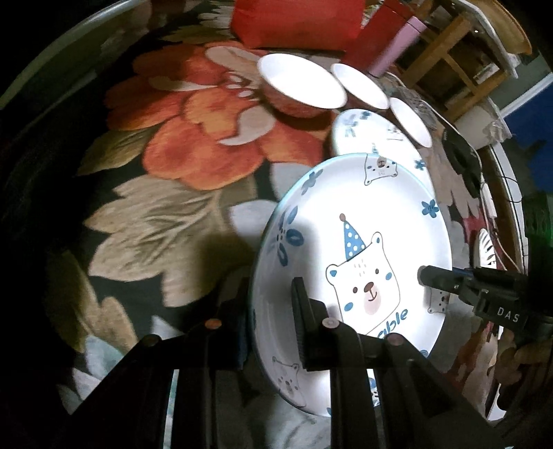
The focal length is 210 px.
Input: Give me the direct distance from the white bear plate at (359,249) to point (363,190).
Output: 0.043 metres
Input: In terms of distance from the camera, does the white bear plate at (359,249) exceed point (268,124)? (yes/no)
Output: no
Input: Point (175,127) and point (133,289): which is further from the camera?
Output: point (175,127)
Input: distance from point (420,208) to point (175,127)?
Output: 0.250 metres
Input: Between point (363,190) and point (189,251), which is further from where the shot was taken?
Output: point (189,251)
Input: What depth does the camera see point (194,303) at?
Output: 0.155 metres
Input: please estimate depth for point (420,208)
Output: 0.151 metres
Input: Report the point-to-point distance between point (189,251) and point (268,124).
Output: 0.167 metres
